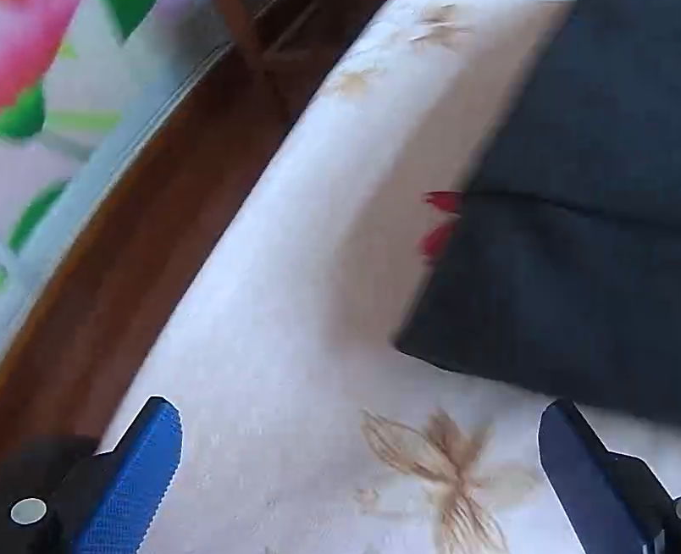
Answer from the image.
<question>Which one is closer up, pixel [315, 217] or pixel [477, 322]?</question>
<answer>Going with pixel [477, 322].</answer>
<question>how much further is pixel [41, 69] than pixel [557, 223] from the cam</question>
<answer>I'd say 76.9 cm.</answer>
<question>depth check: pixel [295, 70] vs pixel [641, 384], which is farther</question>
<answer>Pixel [295, 70], I'd say.</answer>
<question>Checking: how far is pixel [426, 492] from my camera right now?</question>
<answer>Pixel [426, 492] sits about 15.0 cm away.</answer>
